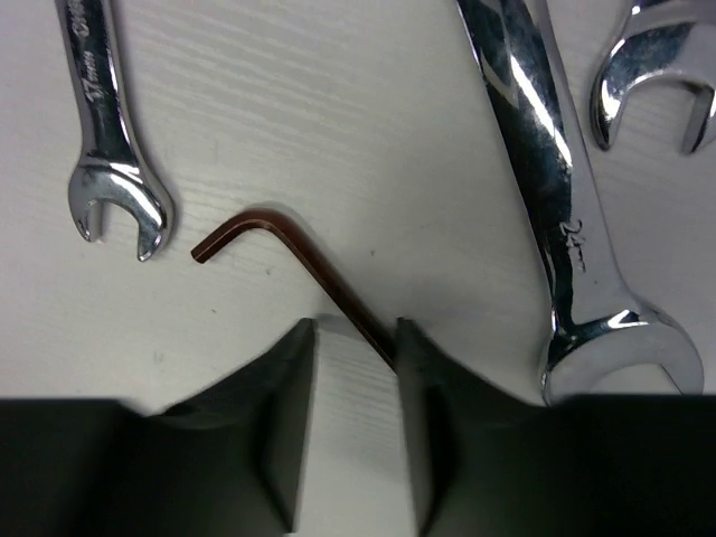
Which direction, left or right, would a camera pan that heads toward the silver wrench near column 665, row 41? right
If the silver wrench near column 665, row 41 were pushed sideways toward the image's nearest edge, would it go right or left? right
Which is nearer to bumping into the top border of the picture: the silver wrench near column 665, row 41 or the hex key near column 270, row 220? the silver wrench
